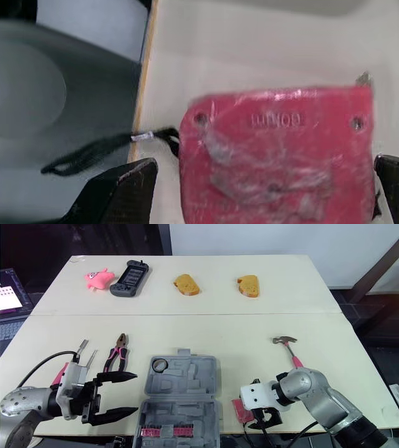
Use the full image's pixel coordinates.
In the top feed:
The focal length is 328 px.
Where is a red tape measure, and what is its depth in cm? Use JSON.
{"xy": [280, 177], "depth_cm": 8.8}
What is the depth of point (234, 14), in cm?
11.1
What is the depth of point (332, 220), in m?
0.090
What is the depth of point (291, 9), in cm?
10.9
